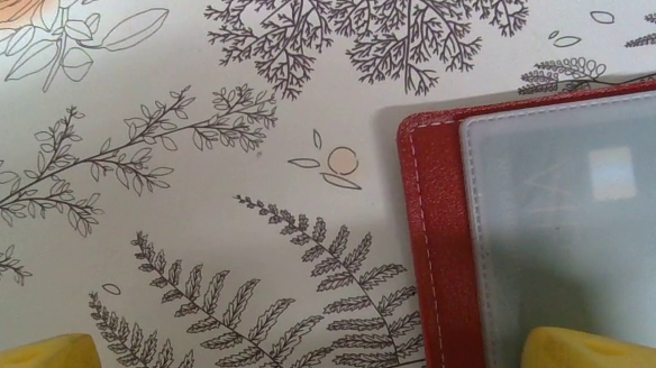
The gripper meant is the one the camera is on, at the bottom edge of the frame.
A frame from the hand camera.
In which lateral direction, left or right, does the red card holder located at (428, 137) sit relative to the gripper? Tell me briefly.
Confirmed: right.

Robot self-check: advance 1 centimeter in gripper direction; still short of the red card holder located at (428, 137)?
Yes

From the gripper's perspective, how far above or below its aim is the red card holder located at (428, 137)? In cm, please. Tell me briefly.
Should be 3.9 centimeters up.

